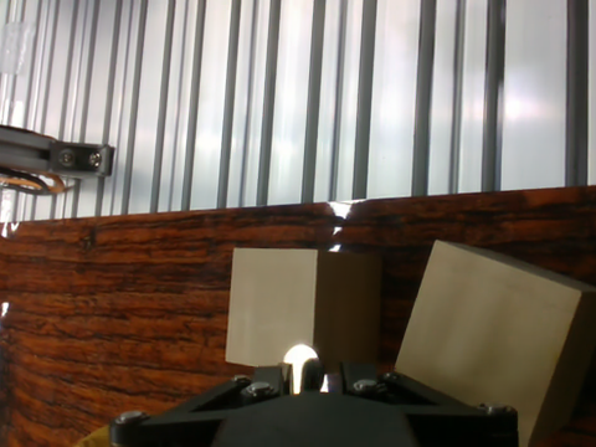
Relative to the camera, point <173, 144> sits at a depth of 45 cm.
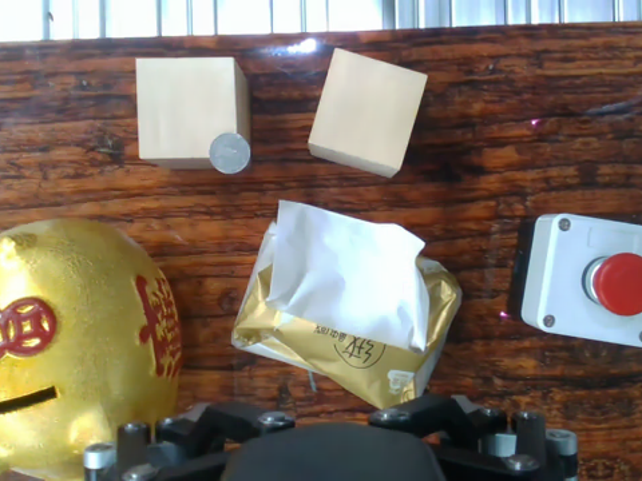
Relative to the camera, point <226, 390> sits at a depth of 42 cm.
